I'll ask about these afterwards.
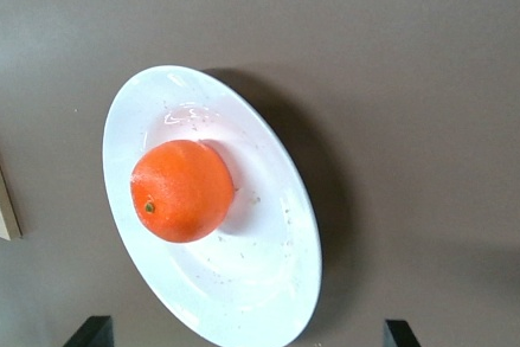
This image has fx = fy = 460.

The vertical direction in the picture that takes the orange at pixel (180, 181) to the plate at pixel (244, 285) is down.
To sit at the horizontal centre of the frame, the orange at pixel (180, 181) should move right.
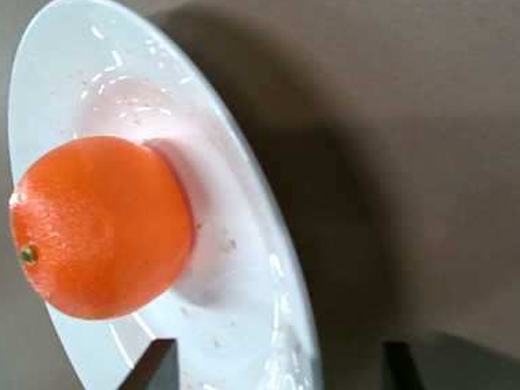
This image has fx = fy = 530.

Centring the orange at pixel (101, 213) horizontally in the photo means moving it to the right.
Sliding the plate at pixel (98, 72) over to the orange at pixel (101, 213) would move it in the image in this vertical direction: down.
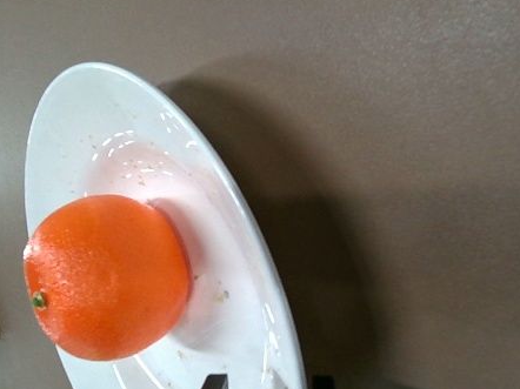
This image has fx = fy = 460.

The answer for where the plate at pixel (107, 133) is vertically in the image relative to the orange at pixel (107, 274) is up.
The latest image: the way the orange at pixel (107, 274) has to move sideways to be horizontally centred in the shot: right.
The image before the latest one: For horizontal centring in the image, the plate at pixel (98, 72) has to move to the right.
